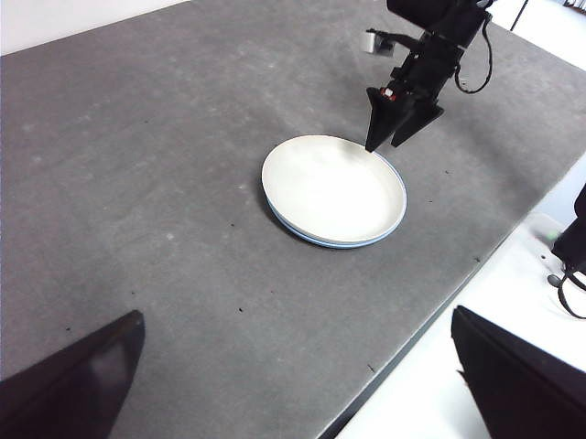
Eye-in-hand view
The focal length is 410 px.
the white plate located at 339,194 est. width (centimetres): 20.0
